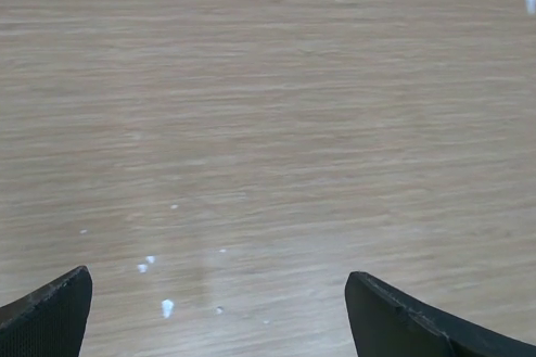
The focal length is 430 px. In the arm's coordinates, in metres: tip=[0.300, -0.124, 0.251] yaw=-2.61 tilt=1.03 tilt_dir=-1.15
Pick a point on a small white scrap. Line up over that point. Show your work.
Small white scrap: at (167, 306)
Going straight down, the gripper lands at: (176, 287)
Offset right in the image ≈ -0.008 m
Offset up in the image ≈ -0.017 m
Image right, in the arm's axes = (cos(yaw), sin(yaw)) = (cos(-2.61), sin(-2.61)) = (-0.862, -0.507)
Image up, in the arm's axes = (-sin(yaw), cos(yaw)) = (0.507, -0.862)
Move = offset right × image right + offset up × image up = -0.008 × (-0.862, -0.507) + (-0.017) × (0.507, -0.862) = (-0.002, 0.019) m
Goal = tip + move = (0.300, -0.124) + (-0.002, 0.019) = (0.298, -0.105) m
Distance to move = √((-0.002)² + 0.019²) = 0.019 m
Lined up before the move (within 0.02 m)? 0.019 < 0.02, so yes
